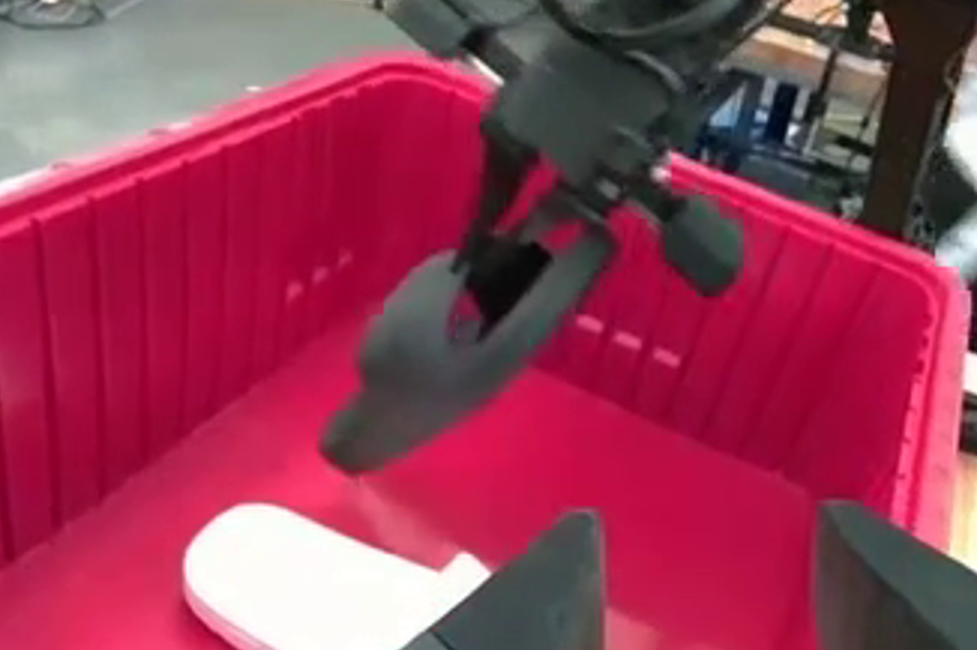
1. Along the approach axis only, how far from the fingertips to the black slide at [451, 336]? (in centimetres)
34.1 cm from the fingertips.
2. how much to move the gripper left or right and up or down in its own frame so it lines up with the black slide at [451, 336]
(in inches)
Go 3.8 in left and 3.2 in down.
